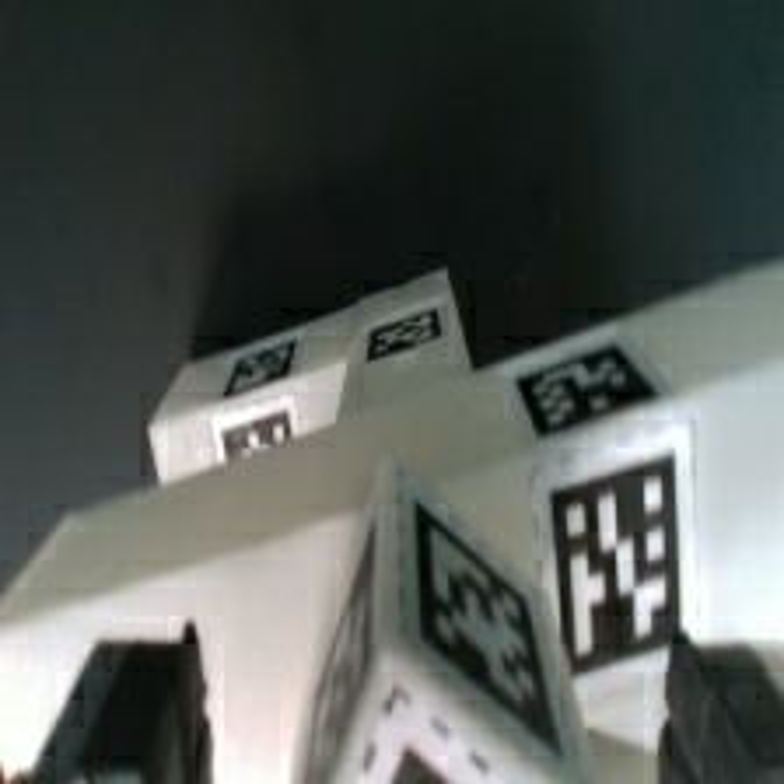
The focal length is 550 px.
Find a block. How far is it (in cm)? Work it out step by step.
Position in the image: (411, 337)
Edge pixels: (352, 356), (461, 319)
Apparent span = √((461 - 352)² + (356 - 319)²) = 115 px
True span ≈ 3.0 cm
Depth = focal length · true span / apparent span = 550 · 3.0 / 115 = 14.3 cm
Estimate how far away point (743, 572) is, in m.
0.09
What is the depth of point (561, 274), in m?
0.18
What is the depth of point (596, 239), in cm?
18.2
